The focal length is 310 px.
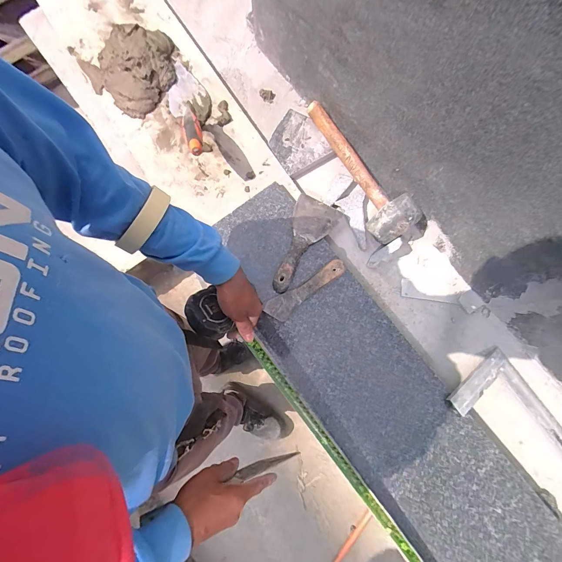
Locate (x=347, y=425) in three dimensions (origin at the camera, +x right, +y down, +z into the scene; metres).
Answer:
(0.118, 0.256, 0.546)

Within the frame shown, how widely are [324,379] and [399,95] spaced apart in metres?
0.483

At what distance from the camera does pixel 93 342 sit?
226 mm

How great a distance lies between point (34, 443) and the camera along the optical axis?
17.0 cm

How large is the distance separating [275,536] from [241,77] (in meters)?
1.542

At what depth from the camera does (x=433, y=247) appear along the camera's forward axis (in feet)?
2.094

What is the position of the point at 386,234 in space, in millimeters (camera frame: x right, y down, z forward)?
(203, -90, 592)

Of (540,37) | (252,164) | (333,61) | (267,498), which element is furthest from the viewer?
(267,498)

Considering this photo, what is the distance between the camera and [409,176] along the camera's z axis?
1.847ft

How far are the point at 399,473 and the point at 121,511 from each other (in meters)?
0.515

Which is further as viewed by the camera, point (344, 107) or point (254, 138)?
point (254, 138)

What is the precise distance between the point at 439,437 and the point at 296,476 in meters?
0.881

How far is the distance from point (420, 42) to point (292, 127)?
12.15 inches

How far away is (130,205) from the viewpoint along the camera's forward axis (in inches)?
14.13

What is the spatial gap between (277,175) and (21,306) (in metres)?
0.538

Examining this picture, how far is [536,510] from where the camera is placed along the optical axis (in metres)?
0.524

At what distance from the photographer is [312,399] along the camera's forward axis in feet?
1.821

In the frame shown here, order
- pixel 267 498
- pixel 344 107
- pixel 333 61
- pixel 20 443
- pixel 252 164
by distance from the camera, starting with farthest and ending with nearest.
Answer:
1. pixel 267 498
2. pixel 252 164
3. pixel 344 107
4. pixel 333 61
5. pixel 20 443

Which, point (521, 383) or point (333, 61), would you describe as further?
point (521, 383)

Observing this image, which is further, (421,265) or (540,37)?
(421,265)

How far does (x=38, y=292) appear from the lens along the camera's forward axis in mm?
181

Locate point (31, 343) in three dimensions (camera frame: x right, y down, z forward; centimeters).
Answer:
(-14.2, 3.6, 17.5)

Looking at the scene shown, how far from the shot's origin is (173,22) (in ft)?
2.401
